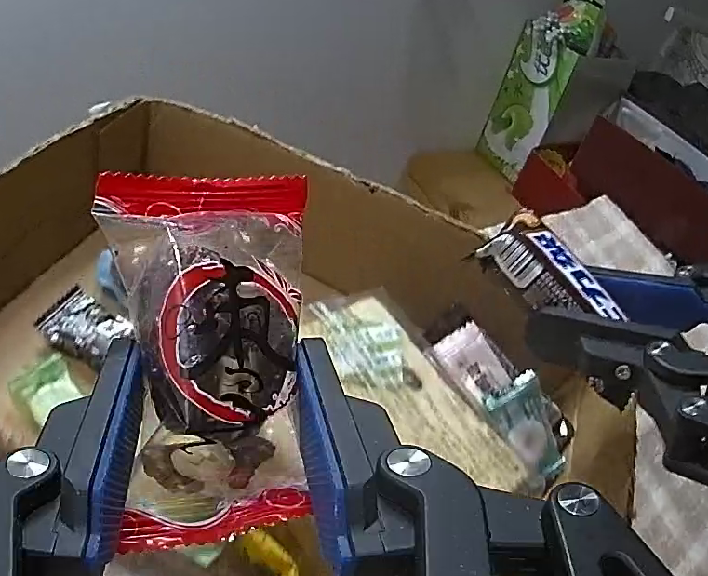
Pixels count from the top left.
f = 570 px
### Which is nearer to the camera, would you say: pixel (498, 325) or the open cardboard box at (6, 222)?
The open cardboard box at (6, 222).

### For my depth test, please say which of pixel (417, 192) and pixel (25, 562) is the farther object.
Pixel (417, 192).

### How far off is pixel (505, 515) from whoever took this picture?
~7.8cm.

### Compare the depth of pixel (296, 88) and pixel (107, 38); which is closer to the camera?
Pixel (107, 38).

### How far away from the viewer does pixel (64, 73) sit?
~49.0cm.

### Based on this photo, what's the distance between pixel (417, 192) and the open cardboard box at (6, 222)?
~70.3cm.

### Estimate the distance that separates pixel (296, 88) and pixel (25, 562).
~65.7cm.

